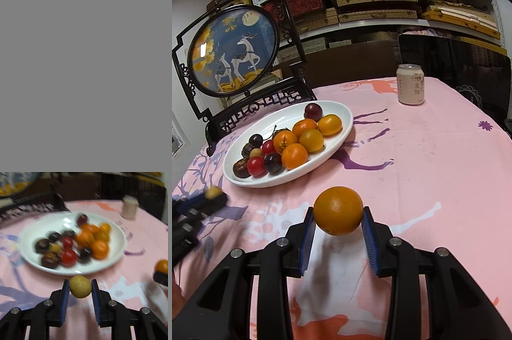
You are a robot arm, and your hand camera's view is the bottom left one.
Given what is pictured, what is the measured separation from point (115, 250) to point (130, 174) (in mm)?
1369

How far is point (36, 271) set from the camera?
202mm

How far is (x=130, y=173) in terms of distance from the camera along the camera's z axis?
1.005 m

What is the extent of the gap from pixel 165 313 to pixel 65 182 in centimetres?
117.8

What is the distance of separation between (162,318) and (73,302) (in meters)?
0.159

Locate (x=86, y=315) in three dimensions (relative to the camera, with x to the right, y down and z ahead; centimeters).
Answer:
(0.4, 8.9, 14.8)

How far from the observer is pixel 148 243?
28.7 centimetres

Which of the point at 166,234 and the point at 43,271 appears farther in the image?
the point at 166,234

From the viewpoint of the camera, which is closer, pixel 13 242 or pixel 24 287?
pixel 24 287

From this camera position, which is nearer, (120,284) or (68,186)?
(120,284)

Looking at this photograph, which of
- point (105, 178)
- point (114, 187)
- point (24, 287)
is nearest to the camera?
point (24, 287)

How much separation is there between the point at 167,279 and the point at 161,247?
0.656ft

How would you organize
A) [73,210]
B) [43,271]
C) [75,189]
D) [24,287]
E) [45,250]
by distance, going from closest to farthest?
[24,287]
[43,271]
[45,250]
[73,210]
[75,189]

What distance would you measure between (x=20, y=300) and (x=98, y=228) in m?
0.236

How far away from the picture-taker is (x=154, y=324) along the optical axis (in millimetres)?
52

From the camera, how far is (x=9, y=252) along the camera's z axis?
241mm

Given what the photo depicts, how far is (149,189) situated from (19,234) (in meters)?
1.975

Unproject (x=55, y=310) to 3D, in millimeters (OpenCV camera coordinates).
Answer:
(-21, 42, 74)

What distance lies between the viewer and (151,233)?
0.334 metres

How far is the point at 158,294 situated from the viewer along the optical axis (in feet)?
0.555

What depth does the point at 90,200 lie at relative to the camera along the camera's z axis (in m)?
1.062

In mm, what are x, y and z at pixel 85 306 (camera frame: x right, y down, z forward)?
(2, 78, 158)

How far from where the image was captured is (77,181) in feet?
3.011
